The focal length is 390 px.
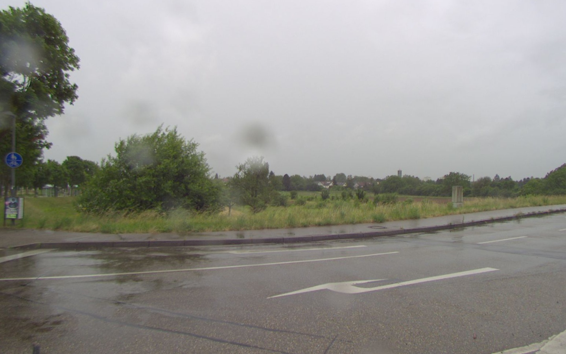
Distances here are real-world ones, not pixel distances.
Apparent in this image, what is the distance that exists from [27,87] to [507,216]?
22.6 metres

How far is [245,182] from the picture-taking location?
47290mm

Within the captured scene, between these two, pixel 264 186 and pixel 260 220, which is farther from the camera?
pixel 264 186

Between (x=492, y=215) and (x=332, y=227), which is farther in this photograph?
(x=492, y=215)

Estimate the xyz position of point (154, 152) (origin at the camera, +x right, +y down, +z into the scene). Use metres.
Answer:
(-7.33, -1.37, 22.07)

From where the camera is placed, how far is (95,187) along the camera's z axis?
22625mm

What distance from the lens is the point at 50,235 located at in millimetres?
12259

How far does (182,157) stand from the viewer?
22.8 m

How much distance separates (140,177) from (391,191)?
59288mm

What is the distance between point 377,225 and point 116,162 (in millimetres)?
15594

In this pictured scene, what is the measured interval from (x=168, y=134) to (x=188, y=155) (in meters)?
1.79

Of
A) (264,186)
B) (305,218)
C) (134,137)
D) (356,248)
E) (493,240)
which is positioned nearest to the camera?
(356,248)

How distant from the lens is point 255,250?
992 cm

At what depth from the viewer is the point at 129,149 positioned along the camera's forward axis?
881 inches

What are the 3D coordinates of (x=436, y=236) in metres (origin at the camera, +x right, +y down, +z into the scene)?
(4.96, 1.86, 12.79)

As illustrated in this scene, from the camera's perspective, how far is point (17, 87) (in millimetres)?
18806

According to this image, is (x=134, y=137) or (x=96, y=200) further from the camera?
(x=134, y=137)

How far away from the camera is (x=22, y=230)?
46.3ft

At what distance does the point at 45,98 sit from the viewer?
17331 millimetres

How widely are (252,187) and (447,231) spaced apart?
35949 mm

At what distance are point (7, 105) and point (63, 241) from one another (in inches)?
386

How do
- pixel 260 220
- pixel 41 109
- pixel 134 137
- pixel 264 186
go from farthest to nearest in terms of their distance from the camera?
pixel 264 186
pixel 134 137
pixel 41 109
pixel 260 220

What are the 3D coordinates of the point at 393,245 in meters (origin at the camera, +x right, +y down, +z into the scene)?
(3.03, 1.81, 10.75)
